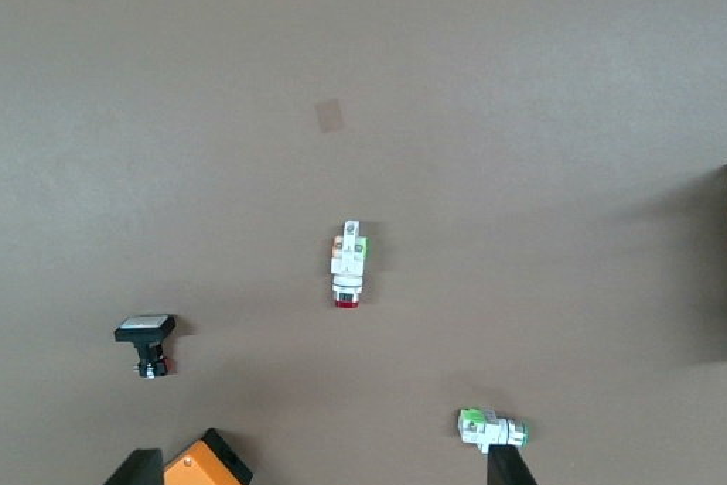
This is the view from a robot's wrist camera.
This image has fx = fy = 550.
The vertical component of the red button located at (x=347, y=266)'s offset from the gripper axis, in the wrist image, is 1.8cm up.
The remaining forward travel before the fingers are even with the red button located at (x=347, y=266) is 34.9cm.
